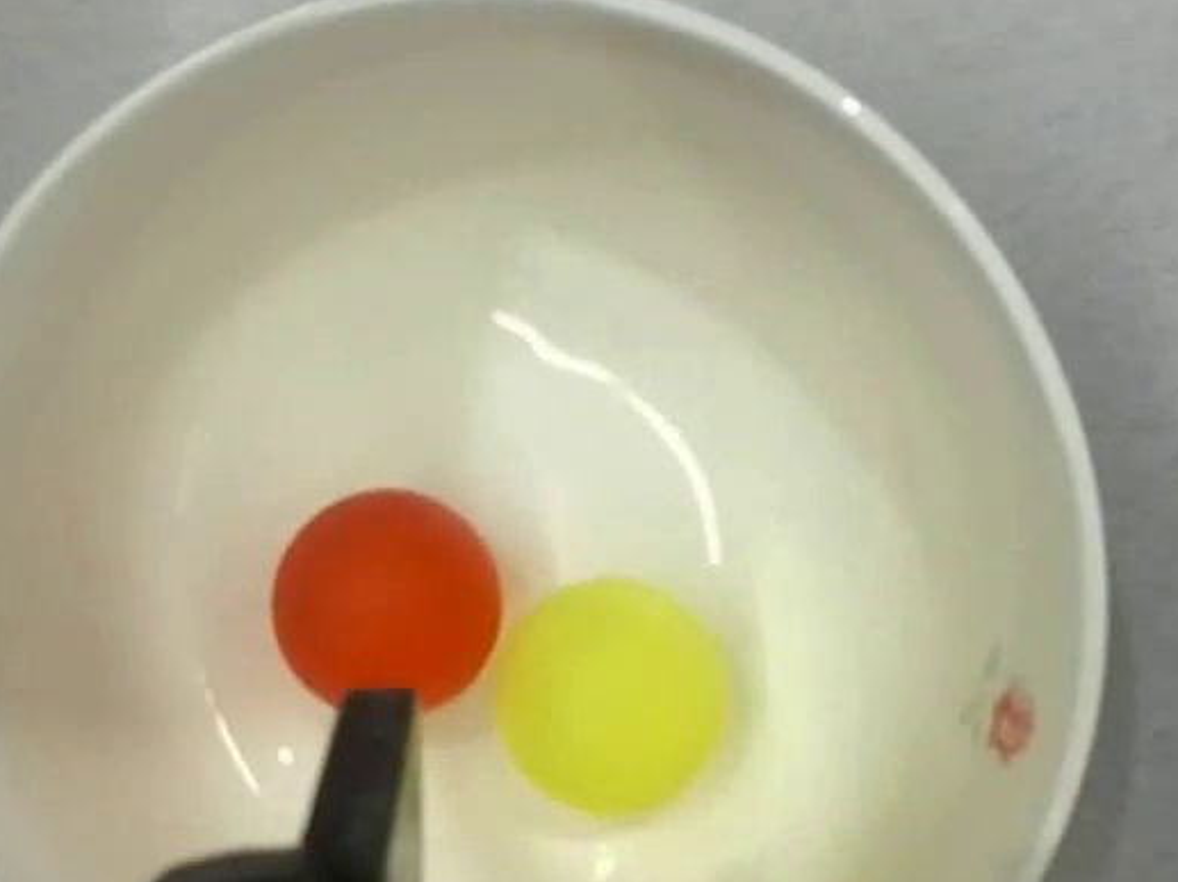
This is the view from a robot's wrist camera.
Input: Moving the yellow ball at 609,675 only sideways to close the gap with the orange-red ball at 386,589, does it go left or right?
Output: left
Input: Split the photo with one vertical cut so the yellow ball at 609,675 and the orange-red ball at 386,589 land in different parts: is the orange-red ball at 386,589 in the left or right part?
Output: left
